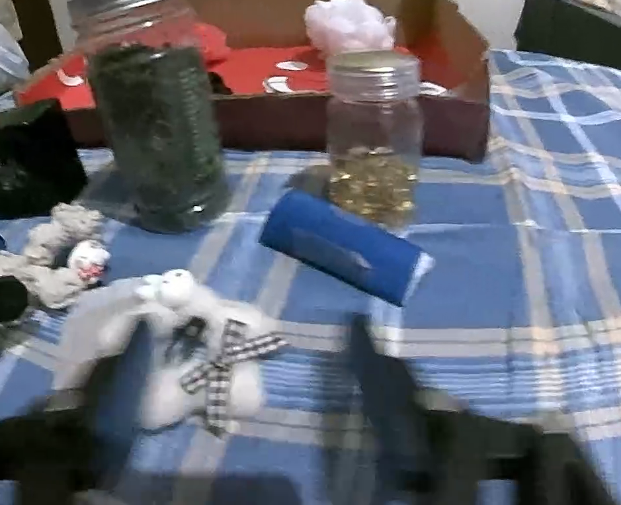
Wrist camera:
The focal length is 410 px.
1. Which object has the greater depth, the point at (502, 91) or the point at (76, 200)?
The point at (502, 91).
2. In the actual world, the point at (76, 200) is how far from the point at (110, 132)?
9.0 cm.
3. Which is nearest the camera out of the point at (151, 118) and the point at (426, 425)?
The point at (426, 425).
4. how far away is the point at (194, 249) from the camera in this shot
19.1 cm.
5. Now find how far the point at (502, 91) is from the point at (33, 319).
38.5 cm.
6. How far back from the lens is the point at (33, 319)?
15.7 cm.
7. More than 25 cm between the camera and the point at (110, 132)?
No.
